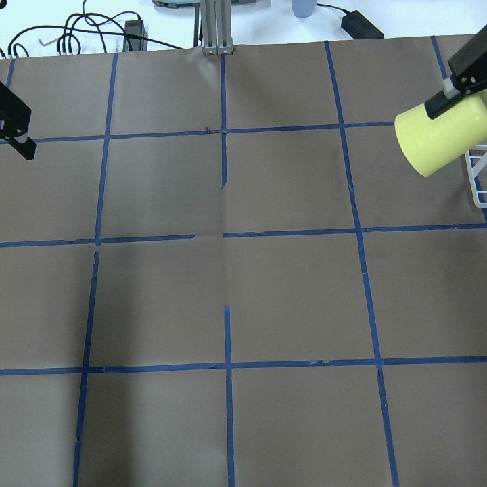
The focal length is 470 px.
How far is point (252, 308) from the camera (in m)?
0.827
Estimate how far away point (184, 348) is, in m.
0.800
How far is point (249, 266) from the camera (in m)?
0.857
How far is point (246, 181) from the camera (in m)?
0.931
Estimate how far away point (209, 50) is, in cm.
104.9
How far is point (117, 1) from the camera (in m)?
1.283
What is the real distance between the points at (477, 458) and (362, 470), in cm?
17.6
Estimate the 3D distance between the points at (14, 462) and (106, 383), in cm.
17.9
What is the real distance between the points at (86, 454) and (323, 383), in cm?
39.3
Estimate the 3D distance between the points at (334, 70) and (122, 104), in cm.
46.9
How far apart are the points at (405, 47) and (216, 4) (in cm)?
43.5
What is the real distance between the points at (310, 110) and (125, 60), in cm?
44.0
